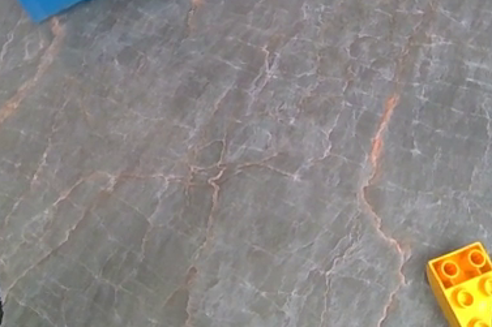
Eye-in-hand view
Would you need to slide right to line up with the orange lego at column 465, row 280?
Yes.
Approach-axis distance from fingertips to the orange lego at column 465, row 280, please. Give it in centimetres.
13.7
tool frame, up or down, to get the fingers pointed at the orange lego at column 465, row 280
down
